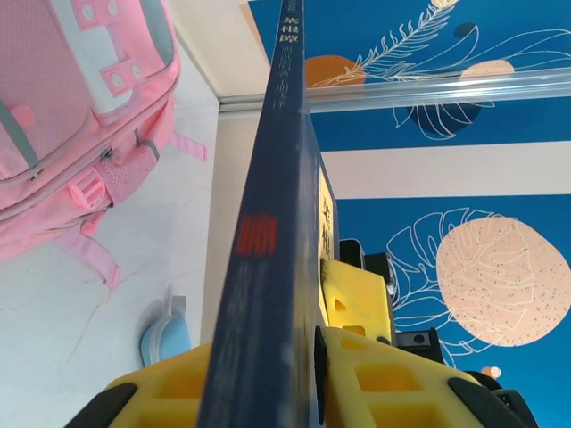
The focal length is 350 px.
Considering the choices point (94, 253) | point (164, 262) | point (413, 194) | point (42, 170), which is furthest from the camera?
point (413, 194)

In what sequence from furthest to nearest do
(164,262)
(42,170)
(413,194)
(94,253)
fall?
(413,194), (164,262), (94,253), (42,170)

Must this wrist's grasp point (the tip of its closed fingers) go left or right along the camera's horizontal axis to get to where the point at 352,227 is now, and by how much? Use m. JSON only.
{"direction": "right", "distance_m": 0.136}

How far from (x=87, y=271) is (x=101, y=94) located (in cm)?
18.7

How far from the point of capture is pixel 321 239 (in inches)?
5.95

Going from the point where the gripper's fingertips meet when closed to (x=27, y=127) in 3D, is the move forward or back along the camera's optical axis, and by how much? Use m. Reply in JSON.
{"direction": "forward", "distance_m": 0.143}

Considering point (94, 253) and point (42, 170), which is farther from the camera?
point (94, 253)

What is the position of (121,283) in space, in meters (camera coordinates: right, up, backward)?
(-0.203, -0.086, -0.431)

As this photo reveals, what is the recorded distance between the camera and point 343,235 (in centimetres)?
72.4

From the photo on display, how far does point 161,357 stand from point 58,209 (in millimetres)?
252

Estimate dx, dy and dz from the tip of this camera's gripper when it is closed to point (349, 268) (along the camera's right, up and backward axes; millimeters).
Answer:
(28, 9, -68)

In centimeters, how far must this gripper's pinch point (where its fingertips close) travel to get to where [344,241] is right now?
17.0

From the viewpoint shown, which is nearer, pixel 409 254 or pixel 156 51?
pixel 156 51

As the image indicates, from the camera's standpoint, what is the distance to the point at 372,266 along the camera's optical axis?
0.809 ft

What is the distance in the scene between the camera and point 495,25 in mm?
587

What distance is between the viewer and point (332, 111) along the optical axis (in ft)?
2.617

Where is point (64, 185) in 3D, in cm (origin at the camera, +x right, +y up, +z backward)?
(-19.1, 2.4, -30.0)

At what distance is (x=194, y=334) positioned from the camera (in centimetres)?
62.7

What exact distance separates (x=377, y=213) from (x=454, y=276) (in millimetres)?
189

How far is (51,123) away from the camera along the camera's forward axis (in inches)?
10.15

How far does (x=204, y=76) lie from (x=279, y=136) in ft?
2.315

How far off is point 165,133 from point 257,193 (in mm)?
415

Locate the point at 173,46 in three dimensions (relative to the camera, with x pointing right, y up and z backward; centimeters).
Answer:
(-13.8, 20.5, -42.8)

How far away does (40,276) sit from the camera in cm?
31.8

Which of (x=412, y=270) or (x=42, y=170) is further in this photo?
(x=412, y=270)

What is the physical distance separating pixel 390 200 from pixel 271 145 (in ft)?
2.241

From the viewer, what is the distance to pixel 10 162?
223mm
